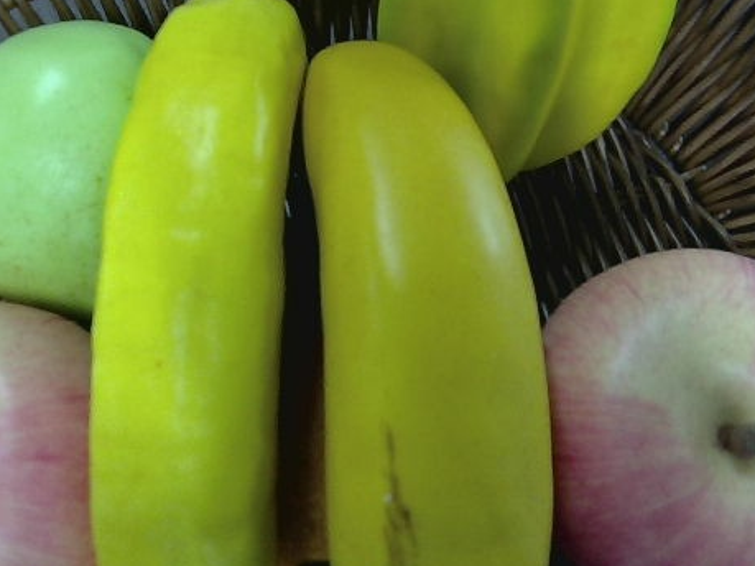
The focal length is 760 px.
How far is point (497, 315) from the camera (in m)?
0.131
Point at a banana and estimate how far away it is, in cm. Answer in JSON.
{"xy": [436, 389], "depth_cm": 12.4}
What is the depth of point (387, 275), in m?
0.131
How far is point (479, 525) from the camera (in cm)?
12.1
